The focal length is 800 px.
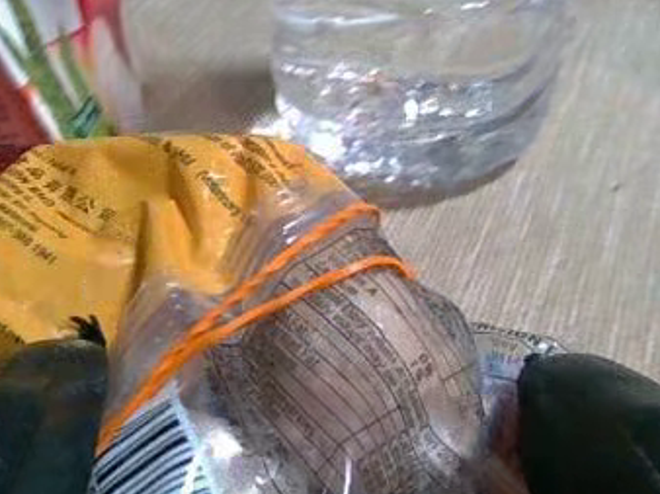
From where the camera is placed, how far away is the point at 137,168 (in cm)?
12.0

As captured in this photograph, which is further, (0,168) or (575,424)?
(0,168)

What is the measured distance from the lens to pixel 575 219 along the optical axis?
177mm

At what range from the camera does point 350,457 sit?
3.29 inches

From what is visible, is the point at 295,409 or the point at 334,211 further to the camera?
the point at 334,211

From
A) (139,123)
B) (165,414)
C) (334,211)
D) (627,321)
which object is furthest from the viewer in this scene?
(139,123)

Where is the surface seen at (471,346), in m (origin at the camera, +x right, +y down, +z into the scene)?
(0.018, 0.013, 0.102)

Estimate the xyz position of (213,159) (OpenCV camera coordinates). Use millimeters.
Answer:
(-18, -13, 118)

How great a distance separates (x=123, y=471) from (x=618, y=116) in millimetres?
164

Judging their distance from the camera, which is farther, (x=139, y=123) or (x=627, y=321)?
(x=139, y=123)

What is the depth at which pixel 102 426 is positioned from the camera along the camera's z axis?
3.34 inches

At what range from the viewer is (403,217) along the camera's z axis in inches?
7.01

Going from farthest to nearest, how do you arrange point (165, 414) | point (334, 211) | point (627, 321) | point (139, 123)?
point (139, 123)
point (627, 321)
point (334, 211)
point (165, 414)

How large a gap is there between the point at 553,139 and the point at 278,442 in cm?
13.6

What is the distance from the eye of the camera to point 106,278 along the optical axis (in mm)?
109

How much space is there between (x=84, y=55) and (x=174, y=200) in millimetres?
71

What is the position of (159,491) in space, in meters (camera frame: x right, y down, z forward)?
(-0.017, 0.025, 0.078)

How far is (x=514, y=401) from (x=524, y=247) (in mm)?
77

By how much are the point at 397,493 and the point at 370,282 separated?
0.085ft

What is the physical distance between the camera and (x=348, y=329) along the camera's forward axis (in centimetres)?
9.1

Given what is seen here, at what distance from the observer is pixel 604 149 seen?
195 millimetres

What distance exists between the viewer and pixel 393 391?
8.9cm

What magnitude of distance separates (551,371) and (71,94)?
0.115 meters
